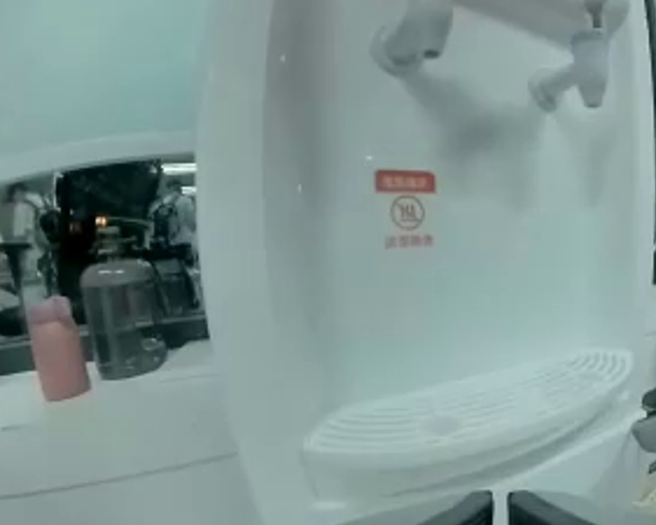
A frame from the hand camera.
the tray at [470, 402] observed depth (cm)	16.5
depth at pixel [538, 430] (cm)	13.5
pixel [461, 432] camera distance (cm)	13.9
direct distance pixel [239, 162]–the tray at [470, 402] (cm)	15.5
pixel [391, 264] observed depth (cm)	18.7
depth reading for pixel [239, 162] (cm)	14.7
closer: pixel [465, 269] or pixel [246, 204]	pixel [246, 204]
